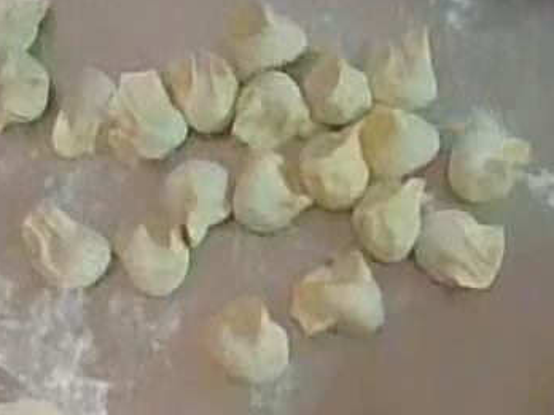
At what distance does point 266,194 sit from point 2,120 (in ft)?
0.44

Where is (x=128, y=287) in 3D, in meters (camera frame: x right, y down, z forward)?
(-0.070, 0.037, 0.490)

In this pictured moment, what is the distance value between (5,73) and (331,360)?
20.2 centimetres

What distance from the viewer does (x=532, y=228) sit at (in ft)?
1.63

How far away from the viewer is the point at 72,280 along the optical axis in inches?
18.91

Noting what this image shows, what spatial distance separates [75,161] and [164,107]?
52 millimetres

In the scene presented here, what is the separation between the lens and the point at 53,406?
0.48 metres

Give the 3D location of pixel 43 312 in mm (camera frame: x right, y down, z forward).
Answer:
(-110, 50, 491)

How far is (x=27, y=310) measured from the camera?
19.35 inches

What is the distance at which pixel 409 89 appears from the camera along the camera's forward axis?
0.50 m

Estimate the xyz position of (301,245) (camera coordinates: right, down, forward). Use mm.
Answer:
(11, 18, 490)

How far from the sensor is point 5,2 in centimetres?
49.4

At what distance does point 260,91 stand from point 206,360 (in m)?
0.13

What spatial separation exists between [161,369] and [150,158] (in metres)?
0.10

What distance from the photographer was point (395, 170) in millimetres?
485

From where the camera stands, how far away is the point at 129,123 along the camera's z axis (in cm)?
48.2

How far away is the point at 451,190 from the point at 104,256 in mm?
164

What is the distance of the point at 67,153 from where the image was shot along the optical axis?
1.633ft
